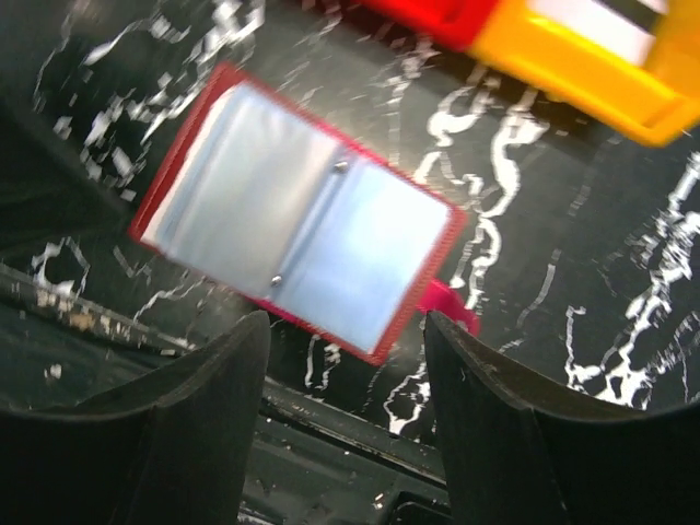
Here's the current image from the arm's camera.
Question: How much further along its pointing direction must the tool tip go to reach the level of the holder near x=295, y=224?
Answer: ~83 mm

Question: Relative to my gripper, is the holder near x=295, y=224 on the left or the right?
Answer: left

